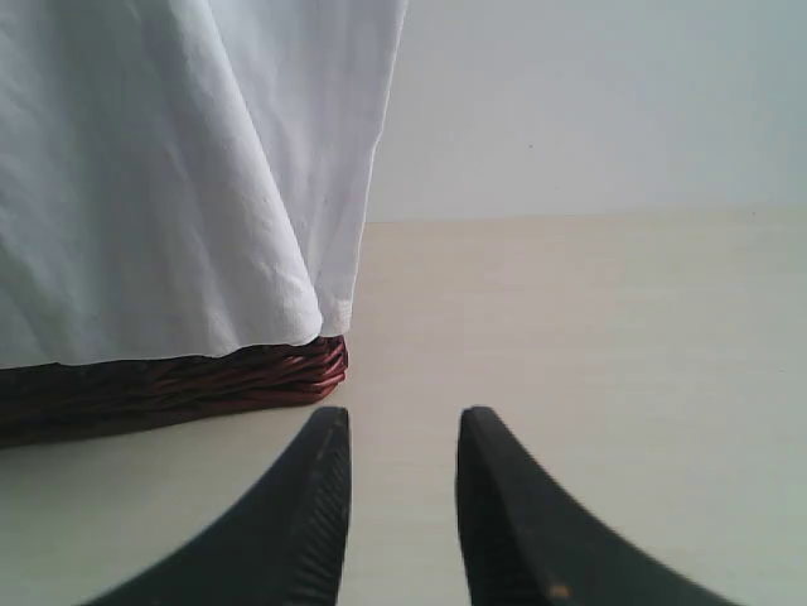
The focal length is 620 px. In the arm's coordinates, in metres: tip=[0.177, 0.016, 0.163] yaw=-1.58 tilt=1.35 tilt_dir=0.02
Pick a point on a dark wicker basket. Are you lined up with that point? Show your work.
Dark wicker basket: pixel (52, 403)
Going straight down, the gripper lands: below the image
Gap right in the image ≈ -0.234 m
Gap up in the image ≈ 0.207 m
Image right, in the arm's axes = (cos(yaw), sin(yaw)) = (cos(-1.58), sin(-1.58)) = (-0.009, -1.000)
Image up, in the arm's axes = (-sin(yaw), cos(yaw)) = (1.000, -0.009)
Move = gap right × image right + gap up × image up = -0.234 × (-0.009, -1.000) + 0.207 × (1.000, -0.009) = (0.209, 0.232) m
New position = tip + move = (0.177, 0.016) + (0.209, 0.232) = (0.386, 0.248) m
Distance to move = √(0.209² + 0.232²) = 0.312 m
Lined up (within 0.02 m)? 0.312 ≥ 0.02, so no
